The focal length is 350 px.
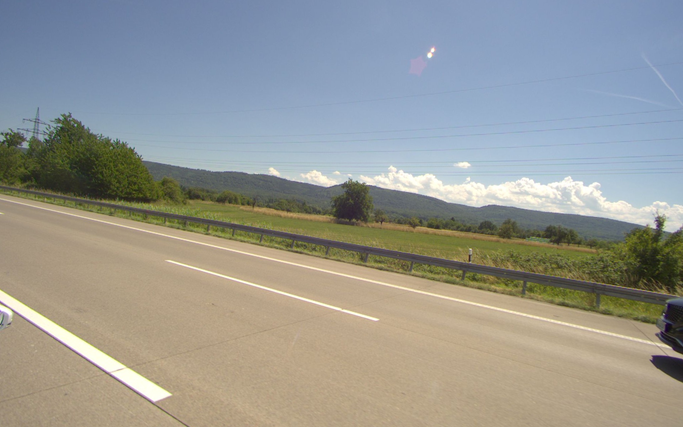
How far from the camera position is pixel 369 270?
12.6 m

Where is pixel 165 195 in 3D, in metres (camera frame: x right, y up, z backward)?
(-35.12, 3.35, -70.57)

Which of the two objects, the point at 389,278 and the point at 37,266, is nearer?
the point at 37,266

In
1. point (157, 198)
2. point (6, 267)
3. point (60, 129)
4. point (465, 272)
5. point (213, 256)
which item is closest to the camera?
point (6, 267)

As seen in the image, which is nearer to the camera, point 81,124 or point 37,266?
point 37,266

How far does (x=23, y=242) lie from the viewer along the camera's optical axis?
8884 millimetres

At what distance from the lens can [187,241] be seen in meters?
14.2

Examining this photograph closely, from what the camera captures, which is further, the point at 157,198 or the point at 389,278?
the point at 157,198

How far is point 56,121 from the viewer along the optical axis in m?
54.5

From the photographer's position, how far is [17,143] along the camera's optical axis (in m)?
65.6

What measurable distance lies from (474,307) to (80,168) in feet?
203

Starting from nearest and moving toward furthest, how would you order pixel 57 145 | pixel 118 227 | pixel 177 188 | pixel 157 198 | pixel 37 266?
pixel 37 266
pixel 118 227
pixel 57 145
pixel 157 198
pixel 177 188

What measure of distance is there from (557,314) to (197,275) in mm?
8636

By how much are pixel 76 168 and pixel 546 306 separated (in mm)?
57426

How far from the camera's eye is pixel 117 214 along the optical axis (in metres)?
24.5

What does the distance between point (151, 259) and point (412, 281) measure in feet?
24.8

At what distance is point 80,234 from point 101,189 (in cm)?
4480

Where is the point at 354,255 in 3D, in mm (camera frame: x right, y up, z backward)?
(682, -2074, -18222)

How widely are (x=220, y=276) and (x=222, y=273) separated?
1.46 feet

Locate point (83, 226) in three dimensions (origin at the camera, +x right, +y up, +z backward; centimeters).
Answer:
(-1057, -53, -1443)

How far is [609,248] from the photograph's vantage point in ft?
64.7

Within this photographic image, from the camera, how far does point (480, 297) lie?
971 cm

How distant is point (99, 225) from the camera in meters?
16.0
